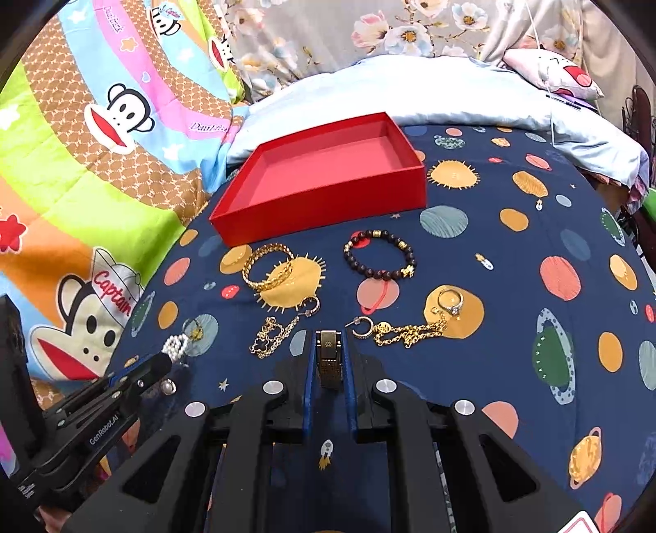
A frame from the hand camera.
1. Which is the more faraway one, the spot at pixel (417, 327) or the spot at pixel (371, 493)?
In this photo, of the spot at pixel (417, 327) and the spot at pixel (371, 493), the more distant one is the spot at pixel (417, 327).
2. Which is the more faraway one, the spot at pixel (333, 76) or the spot at pixel (405, 99)?
In this photo, of the spot at pixel (333, 76) and the spot at pixel (405, 99), the more distant one is the spot at pixel (333, 76).
3. Which is the more faraway one, the spot at pixel (310, 258) or the spot at pixel (423, 149)?
In this photo, of the spot at pixel (310, 258) and the spot at pixel (423, 149), the more distant one is the spot at pixel (423, 149).
4. Measure how far the spot at pixel (423, 149) and the spot at pixel (417, 327) are from each other.
The segment joining the spot at pixel (423, 149) and the spot at pixel (417, 327) has a length of 30.0 cm.
5. Please tell me the depth of the spot at pixel (303, 391) as seen from the camera.
The spot at pixel (303, 391) is at a depth of 7.7 cm.
